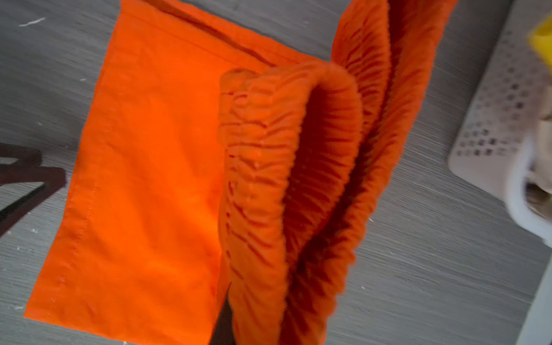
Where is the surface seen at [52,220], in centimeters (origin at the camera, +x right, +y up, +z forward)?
(-22.7, -4.5, 24.0)

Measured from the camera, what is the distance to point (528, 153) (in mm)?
194

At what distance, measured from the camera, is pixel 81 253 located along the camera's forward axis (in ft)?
0.78

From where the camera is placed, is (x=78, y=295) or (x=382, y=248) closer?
(x=78, y=295)

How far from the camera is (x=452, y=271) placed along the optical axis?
328mm

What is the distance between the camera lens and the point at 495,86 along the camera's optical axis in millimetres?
266

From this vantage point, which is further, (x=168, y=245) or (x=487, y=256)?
(x=487, y=256)

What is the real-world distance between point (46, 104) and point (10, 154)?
0.175 ft

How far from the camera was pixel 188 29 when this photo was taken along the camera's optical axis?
228 mm

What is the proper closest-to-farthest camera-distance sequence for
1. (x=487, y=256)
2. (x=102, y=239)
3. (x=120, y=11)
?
(x=120, y=11) → (x=102, y=239) → (x=487, y=256)

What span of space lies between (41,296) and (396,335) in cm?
39.7

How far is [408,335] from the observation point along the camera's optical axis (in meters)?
0.33

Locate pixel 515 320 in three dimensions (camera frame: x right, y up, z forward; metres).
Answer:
(0.329, -0.189, 0.356)

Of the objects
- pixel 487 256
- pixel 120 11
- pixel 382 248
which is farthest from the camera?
pixel 487 256

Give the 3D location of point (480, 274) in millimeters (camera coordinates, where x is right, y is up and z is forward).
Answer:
(269, -124, 336)

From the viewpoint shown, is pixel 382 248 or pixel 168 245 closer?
pixel 168 245

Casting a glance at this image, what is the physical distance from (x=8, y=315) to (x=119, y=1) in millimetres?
317

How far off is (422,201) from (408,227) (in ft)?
0.11

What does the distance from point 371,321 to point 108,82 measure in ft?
1.28

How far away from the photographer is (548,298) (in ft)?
1.19

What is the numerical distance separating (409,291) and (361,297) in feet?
0.21

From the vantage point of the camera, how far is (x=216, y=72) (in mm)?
240

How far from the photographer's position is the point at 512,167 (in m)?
0.20
